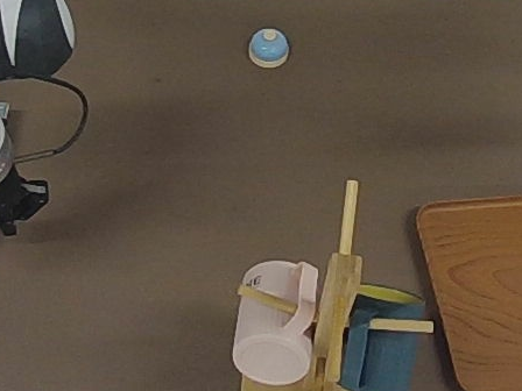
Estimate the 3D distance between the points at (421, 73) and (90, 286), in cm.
60.5
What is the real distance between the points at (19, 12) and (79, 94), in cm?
41.4
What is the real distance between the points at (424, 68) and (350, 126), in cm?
17.6
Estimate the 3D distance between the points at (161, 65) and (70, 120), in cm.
16.9
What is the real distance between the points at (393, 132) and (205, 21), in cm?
36.7
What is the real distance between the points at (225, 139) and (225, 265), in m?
0.206
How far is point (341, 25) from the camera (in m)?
1.207
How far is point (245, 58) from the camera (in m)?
1.155
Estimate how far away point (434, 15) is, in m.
1.220
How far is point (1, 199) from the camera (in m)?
0.802
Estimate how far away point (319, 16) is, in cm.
121.3
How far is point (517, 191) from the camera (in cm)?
100.9
